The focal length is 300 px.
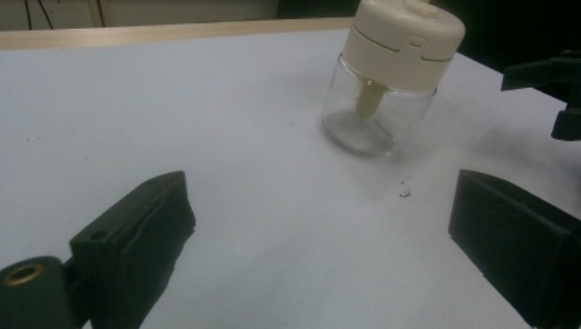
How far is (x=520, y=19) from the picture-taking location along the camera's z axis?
0.62 m

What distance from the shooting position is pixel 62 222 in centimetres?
16.7

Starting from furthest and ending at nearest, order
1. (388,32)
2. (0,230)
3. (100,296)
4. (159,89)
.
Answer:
(159,89) > (388,32) > (0,230) > (100,296)

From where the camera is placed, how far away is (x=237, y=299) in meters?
0.16

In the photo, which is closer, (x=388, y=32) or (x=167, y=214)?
(x=167, y=214)

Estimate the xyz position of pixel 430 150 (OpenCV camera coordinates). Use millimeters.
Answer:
(142, -15, 300)

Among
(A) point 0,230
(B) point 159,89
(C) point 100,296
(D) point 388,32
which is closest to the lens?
(C) point 100,296

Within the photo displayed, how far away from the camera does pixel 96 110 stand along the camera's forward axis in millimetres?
240

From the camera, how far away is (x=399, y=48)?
0.20 meters

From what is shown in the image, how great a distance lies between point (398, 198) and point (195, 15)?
1558mm

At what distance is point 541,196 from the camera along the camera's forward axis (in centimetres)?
28.2

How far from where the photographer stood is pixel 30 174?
0.18 metres

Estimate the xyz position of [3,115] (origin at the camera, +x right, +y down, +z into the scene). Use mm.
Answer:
(-210, -36, 216)

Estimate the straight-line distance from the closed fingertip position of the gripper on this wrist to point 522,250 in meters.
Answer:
0.06

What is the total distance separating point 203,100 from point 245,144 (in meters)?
0.07

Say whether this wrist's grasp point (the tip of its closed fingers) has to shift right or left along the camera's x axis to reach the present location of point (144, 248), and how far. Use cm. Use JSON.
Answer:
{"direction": "left", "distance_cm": 4.3}

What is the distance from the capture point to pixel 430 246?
0.691 ft

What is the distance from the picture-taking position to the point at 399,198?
0.24m

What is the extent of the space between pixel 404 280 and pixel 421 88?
0.14m

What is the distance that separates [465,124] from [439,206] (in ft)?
0.55

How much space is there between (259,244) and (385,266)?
0.08 meters

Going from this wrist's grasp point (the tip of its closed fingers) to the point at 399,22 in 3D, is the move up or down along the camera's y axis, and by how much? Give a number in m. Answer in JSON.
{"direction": "up", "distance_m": 0.100}

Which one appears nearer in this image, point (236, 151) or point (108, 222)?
point (108, 222)

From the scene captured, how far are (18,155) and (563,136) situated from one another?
377 millimetres

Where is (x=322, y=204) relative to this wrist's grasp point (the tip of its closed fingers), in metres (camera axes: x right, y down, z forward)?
(0.014, 0.022, 0.104)

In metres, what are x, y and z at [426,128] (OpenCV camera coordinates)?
(0.152, -0.041, 0.331)

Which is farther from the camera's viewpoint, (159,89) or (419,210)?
(159,89)
